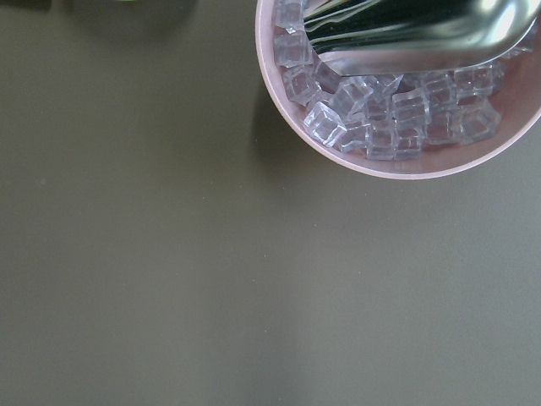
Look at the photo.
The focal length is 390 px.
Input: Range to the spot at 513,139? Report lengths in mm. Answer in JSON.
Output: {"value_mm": 244}
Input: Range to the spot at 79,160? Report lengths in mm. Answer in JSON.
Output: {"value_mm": 369}
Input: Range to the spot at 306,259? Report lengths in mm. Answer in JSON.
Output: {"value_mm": 353}
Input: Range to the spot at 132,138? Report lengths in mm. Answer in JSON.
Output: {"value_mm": 364}
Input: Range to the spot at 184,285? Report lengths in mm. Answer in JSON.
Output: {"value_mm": 364}
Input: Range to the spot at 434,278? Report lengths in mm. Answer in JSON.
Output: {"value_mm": 343}
